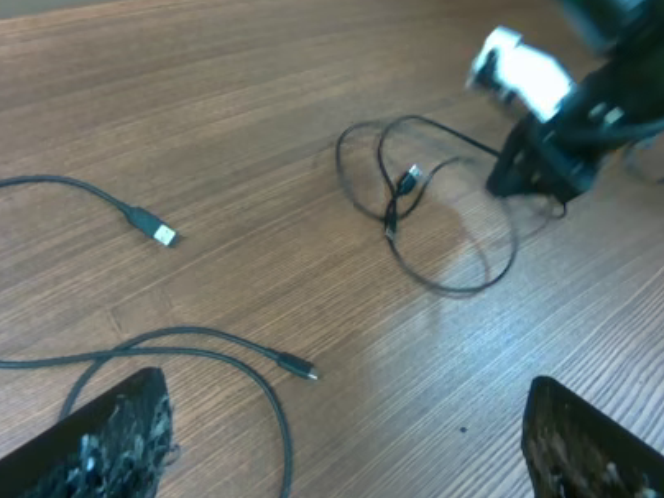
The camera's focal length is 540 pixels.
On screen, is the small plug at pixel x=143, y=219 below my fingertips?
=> no
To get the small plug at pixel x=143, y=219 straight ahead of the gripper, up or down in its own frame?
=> down
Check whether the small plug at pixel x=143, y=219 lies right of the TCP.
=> no
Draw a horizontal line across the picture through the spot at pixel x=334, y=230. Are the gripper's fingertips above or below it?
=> below
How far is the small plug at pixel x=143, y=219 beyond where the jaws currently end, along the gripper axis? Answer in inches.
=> 11.0
